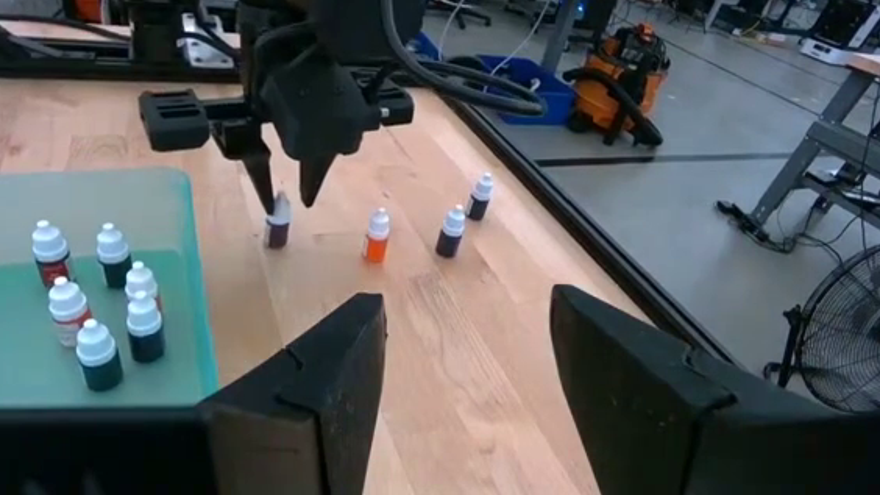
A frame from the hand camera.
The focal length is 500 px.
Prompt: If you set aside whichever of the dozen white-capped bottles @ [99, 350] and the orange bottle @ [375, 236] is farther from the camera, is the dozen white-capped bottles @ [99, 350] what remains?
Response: yes

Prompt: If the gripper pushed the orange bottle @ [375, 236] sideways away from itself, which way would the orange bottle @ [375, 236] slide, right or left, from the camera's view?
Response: left

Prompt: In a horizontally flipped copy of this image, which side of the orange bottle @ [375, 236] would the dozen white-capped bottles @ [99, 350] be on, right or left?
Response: right

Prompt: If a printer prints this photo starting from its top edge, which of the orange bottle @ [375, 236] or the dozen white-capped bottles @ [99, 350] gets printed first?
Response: the orange bottle

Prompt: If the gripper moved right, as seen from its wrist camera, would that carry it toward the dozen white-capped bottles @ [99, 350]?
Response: no

